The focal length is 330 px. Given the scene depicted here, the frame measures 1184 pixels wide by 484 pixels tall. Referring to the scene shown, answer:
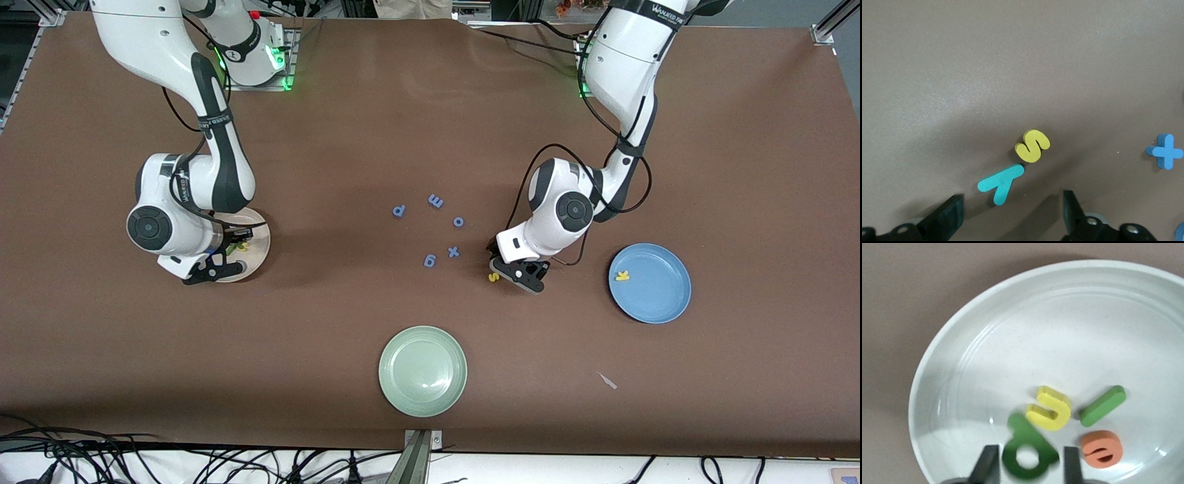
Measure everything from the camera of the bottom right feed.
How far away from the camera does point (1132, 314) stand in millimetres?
170

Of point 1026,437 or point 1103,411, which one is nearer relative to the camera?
point 1026,437

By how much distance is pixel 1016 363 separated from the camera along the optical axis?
191 mm

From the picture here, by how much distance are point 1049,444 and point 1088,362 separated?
0.194 ft

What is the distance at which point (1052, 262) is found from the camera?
6.71 inches

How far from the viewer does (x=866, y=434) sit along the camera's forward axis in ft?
0.757

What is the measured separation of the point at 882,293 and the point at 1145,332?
0.482ft

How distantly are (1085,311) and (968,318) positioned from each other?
0.060 metres

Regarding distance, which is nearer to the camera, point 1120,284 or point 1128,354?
point 1120,284

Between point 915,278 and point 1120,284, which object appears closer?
point 1120,284

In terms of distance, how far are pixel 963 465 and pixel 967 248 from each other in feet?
0.442

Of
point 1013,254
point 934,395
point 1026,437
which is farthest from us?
point 934,395

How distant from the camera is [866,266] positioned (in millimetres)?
180

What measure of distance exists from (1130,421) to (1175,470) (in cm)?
4.9

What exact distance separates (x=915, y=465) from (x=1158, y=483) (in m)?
0.168

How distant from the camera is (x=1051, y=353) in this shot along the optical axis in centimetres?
18.7

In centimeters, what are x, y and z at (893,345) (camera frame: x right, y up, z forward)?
(-7.5, 1.1, 20.0)

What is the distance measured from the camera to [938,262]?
6.92 inches

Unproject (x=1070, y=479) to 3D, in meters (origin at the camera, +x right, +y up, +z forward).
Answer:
(0.019, -0.045, 0.129)

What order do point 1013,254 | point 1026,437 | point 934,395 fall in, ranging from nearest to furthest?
point 1026,437
point 1013,254
point 934,395

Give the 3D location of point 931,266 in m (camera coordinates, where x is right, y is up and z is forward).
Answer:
(-0.048, 0.051, 0.177)

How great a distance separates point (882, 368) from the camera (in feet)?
0.680

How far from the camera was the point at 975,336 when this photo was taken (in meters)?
0.177
